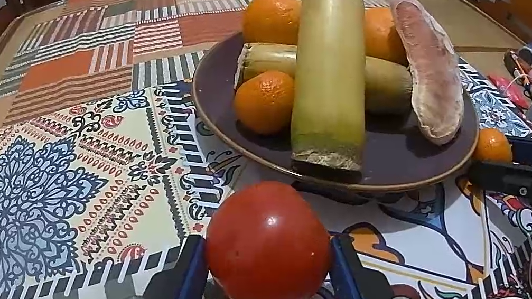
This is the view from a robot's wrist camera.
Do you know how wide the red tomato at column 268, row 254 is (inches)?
1.6 in
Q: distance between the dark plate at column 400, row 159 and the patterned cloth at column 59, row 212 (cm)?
19.8 cm
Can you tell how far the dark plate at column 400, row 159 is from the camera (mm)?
175 mm
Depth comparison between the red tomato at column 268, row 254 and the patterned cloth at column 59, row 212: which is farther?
the patterned cloth
